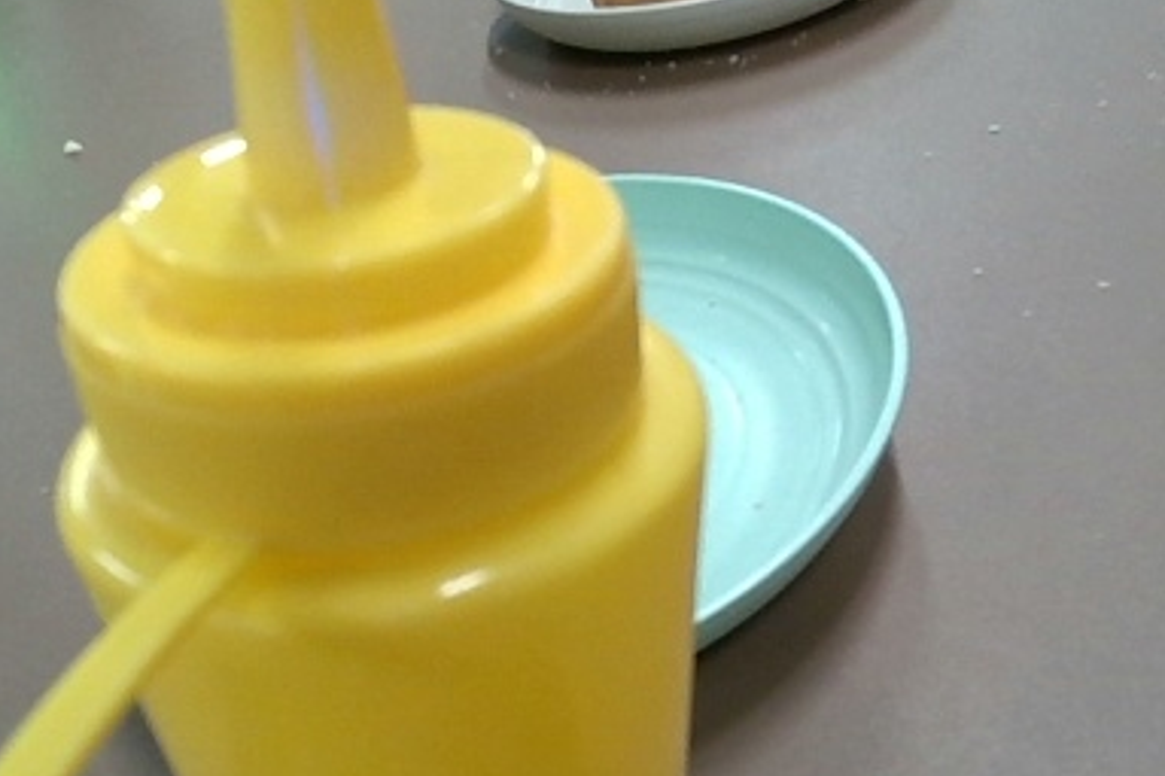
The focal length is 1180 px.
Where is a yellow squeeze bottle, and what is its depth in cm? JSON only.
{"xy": [360, 345], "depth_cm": 7.1}
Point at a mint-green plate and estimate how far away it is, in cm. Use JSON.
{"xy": [786, 314], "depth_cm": 30.3}
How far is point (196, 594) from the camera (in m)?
0.075
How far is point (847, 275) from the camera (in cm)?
29.0
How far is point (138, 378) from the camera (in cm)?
7.1
